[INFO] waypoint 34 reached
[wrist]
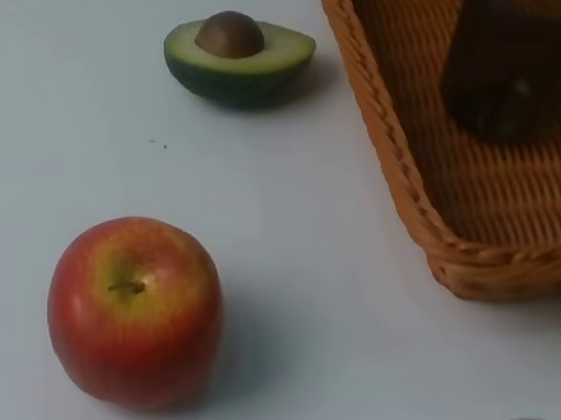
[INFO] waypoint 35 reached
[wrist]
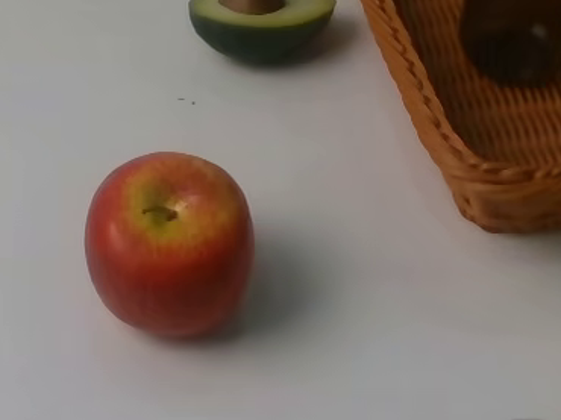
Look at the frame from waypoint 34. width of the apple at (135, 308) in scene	7cm
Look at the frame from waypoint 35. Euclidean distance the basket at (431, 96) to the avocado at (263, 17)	13cm
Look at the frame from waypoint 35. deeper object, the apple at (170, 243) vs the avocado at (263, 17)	The avocado
